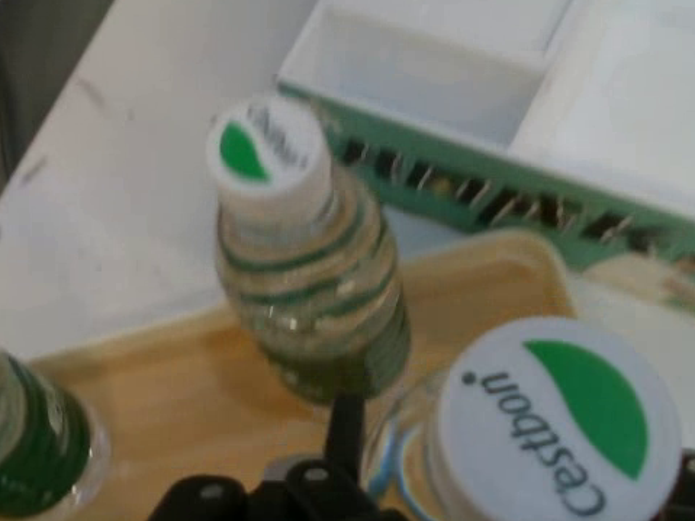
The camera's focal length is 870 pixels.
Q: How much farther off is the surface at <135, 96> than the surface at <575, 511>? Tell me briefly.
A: 36.0 cm farther.
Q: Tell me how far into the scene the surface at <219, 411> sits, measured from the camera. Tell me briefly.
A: Somewhere near 39.5 cm.
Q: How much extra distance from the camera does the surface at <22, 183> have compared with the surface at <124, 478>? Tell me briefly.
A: 8.0 cm farther.
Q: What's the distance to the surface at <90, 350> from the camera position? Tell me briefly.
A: 40.4 cm from the camera.
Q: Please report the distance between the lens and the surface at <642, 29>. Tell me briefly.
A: About 44.8 cm from the camera.
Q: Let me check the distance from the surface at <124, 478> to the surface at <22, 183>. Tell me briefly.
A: I get 17.7 cm.
